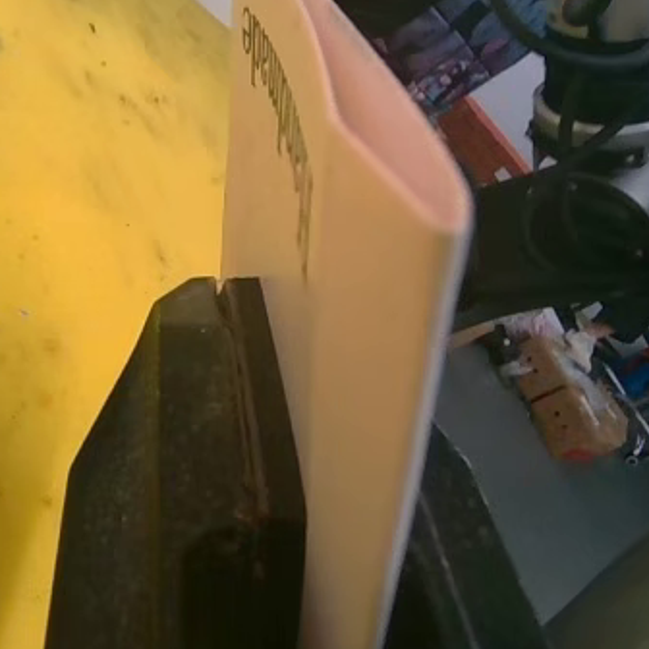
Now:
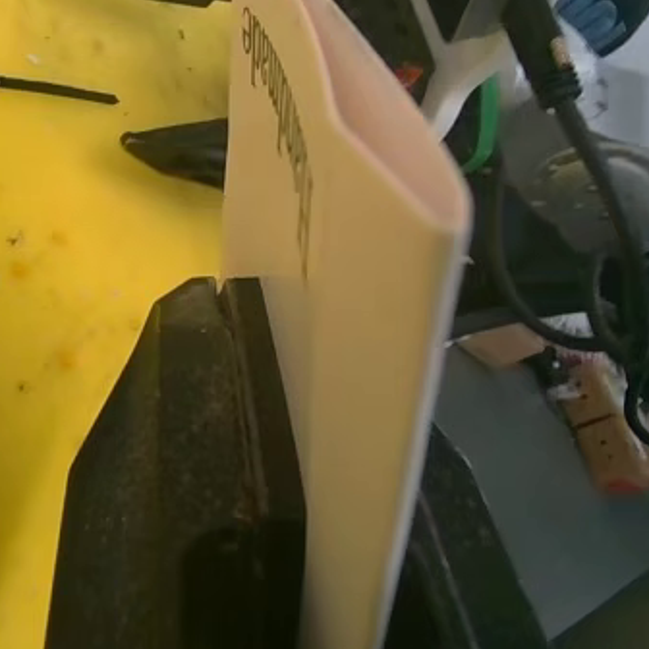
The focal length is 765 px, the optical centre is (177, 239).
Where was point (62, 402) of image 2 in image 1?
out of view
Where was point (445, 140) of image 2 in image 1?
hidden
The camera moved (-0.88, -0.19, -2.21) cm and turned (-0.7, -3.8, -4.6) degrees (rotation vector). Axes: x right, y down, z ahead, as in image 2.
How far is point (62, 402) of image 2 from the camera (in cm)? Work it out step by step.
Match in image 1: out of view, so can't triangulate
Depth by eye: about 18.1 cm
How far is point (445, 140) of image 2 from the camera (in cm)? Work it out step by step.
Match in image 1: hidden, so can't triangulate
Depth by eye: about 28.3 cm
